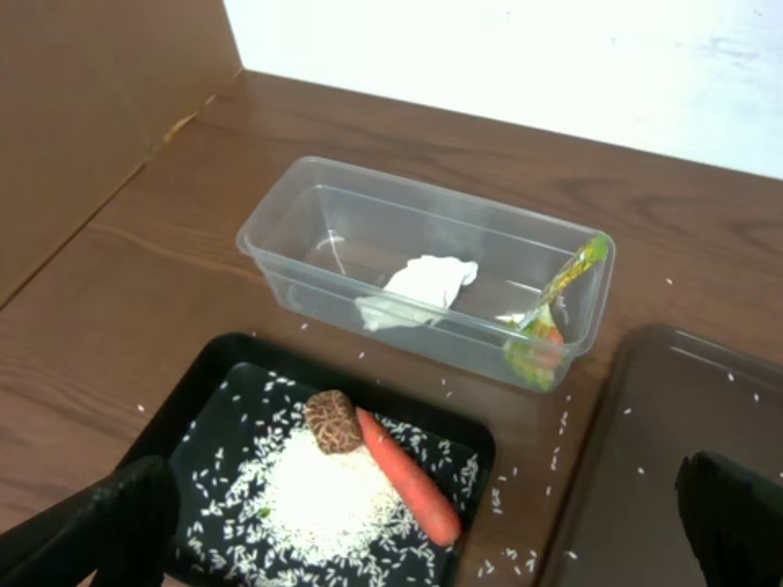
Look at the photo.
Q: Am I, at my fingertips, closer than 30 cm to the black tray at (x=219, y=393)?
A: no
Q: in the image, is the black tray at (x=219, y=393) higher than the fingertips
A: yes
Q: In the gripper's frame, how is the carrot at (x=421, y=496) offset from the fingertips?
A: 0.7 cm left; 24.3 cm down; 22.3 cm forward
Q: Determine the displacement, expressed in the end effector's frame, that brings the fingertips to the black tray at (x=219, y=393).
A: 19.3 cm left; 22.0 cm down; 31.9 cm forward
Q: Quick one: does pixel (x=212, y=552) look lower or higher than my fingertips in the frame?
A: lower
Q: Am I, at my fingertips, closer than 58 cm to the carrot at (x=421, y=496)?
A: yes
